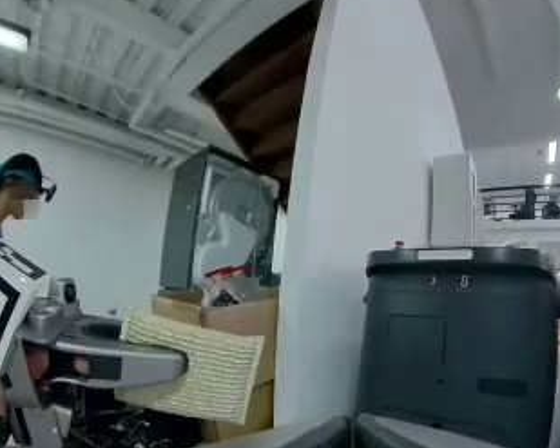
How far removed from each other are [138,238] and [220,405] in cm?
363.6

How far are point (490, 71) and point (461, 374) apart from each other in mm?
4203

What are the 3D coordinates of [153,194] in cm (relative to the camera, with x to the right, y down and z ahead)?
(-165.1, -40.4, 364.0)

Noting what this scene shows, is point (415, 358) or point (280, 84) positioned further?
point (280, 84)

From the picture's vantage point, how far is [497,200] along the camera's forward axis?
477.1 centimetres

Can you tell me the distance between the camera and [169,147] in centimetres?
334.2

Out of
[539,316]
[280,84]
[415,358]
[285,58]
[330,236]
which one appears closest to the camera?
[539,316]

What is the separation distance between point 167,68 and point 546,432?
2.91m

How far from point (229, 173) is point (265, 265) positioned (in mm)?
650

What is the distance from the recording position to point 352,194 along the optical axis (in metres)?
1.07

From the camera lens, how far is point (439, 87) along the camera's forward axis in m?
2.47

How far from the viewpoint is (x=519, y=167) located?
4.21 metres

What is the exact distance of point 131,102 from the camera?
2918 millimetres

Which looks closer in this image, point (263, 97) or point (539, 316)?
point (539, 316)

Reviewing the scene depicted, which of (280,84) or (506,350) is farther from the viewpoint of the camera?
(280,84)

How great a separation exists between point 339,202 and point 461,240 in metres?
1.05

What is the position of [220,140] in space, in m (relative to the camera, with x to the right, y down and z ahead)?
(-0.690, -0.949, 3.228)

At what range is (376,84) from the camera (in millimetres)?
1336

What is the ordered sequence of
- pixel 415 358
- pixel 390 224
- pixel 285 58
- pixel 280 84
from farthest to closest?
pixel 280 84 → pixel 285 58 → pixel 390 224 → pixel 415 358

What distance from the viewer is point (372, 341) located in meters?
0.69

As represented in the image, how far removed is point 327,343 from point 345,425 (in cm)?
86.5

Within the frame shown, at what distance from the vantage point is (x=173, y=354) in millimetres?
215

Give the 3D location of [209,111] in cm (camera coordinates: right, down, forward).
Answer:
(-67.8, -105.2, 262.3)
